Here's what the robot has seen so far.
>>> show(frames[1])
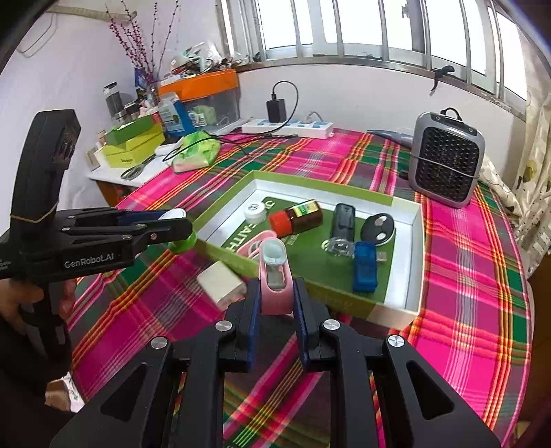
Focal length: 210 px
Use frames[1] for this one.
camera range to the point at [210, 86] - 54.5 cm
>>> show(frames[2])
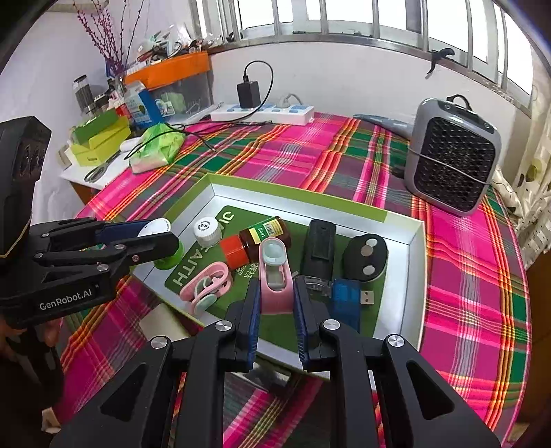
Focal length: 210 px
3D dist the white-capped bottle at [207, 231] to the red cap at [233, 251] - 4.6 cm
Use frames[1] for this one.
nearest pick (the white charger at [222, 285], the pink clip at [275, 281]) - The pink clip
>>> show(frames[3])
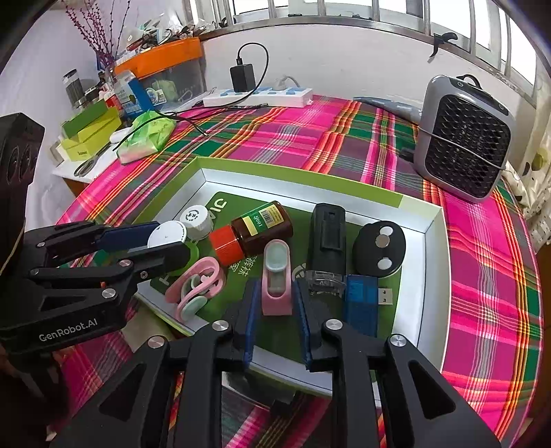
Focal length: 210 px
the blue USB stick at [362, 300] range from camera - 11.7 cm
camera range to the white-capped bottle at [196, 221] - 16.8 cm
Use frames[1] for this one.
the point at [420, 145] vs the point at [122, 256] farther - The point at [420, 145]
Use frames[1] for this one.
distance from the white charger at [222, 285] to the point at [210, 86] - 64.8 cm
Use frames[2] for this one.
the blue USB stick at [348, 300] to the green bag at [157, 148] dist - 38.4 cm
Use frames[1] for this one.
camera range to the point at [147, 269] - 23.6 cm
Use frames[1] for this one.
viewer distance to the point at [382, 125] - 54.4 cm
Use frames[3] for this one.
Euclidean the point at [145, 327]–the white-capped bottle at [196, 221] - 9.4 cm
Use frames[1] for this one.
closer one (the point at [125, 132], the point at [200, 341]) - The point at [200, 341]
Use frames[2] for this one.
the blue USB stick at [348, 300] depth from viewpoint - 14.2 cm
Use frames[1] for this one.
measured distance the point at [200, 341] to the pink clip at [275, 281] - 5.9 cm
